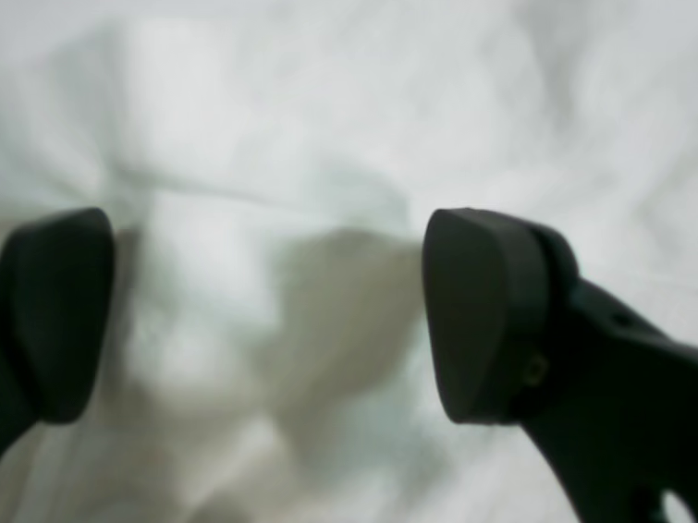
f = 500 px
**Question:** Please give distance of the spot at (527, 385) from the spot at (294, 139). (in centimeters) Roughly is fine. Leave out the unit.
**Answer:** 8

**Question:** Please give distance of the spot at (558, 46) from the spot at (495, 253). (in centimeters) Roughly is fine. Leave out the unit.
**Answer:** 9

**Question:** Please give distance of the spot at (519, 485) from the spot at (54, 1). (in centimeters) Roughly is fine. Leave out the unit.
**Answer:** 17

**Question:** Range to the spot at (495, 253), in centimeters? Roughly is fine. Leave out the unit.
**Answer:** 8

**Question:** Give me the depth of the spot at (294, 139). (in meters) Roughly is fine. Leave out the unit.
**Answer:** 0.13

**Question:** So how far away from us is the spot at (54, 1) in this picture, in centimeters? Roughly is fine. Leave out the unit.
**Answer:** 13

